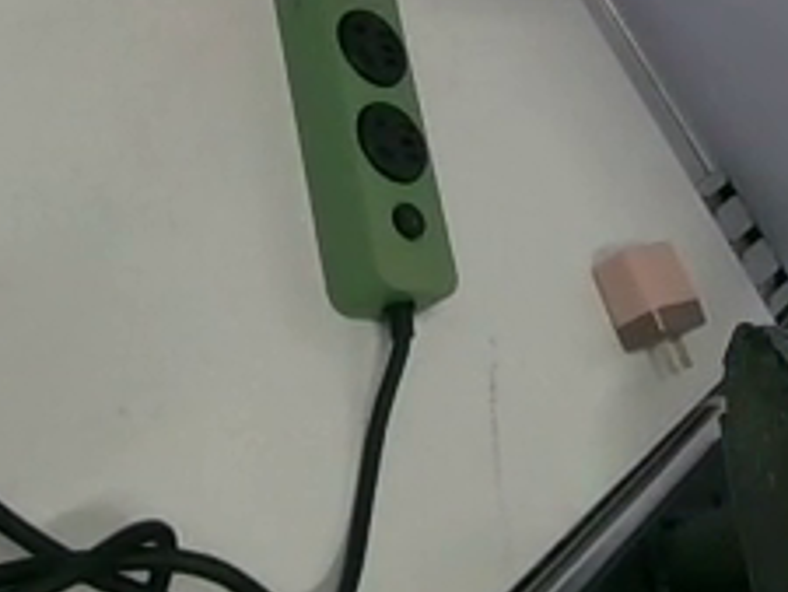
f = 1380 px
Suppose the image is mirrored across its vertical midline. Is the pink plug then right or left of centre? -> left
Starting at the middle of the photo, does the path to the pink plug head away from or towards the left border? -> away from
